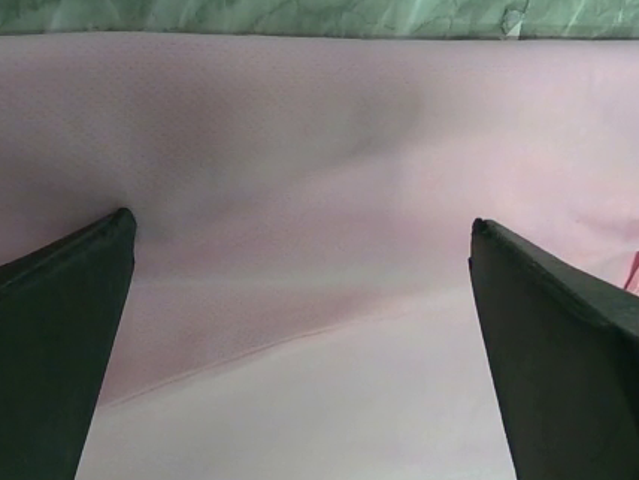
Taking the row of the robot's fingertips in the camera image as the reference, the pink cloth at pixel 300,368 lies below it.
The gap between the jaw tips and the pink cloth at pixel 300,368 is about 3.3 in.
